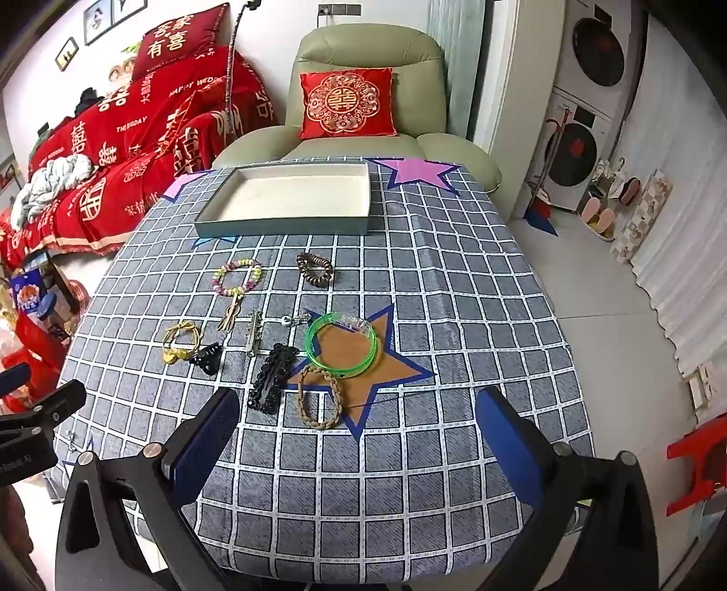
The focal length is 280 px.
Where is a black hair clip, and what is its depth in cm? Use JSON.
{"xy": [271, 378], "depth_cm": 27.3}
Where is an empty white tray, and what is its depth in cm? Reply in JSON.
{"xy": [291, 196], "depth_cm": 48.4}
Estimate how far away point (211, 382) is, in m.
0.27
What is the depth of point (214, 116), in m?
0.81
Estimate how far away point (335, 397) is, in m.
0.27
